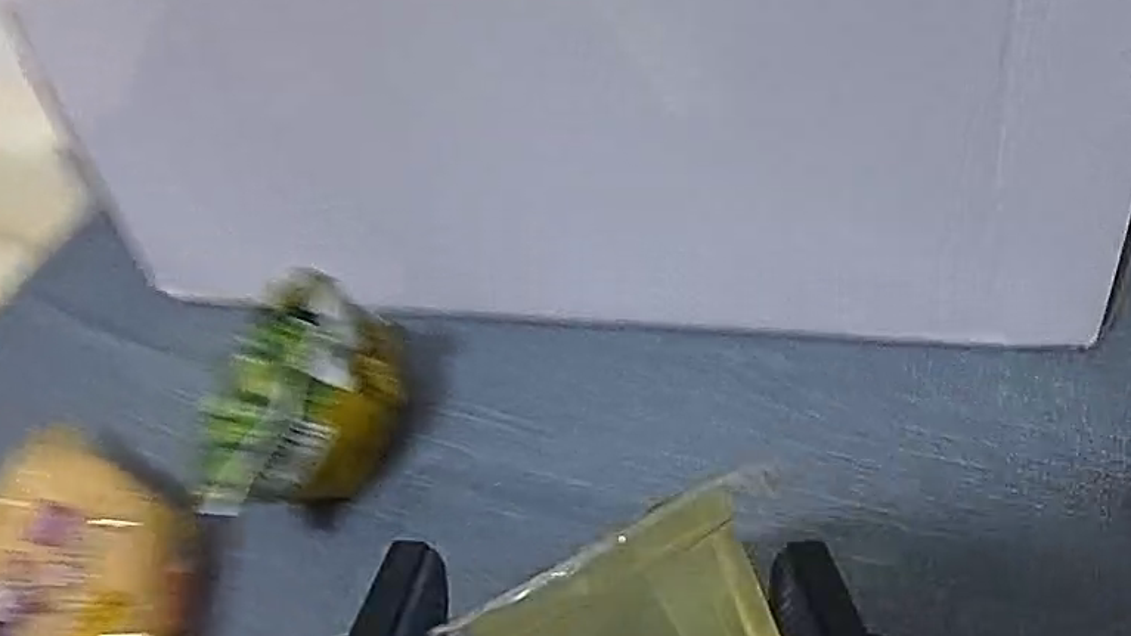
- Hey, can you tell me if the green packet at x=307, y=393 is narrower than 20 mm? Reply YES or NO.
= NO
- Say whether the green packet at x=307, y=393 appears up or down from the tan packet at x=64, y=570 in the image.
= up
- For a robot that picked up the tan packet at x=64, y=570, which way would it carry it to reach the green packet at x=307, y=393, left or right in the frame?
= right
- To reach the white box at x=603, y=83, which way would the green packet at x=307, y=393 need to slide across the image, right or left?
= right
- In the image, to move the tan packet at x=64, y=570 to the white box at x=603, y=83, is the direction down or up?
= up
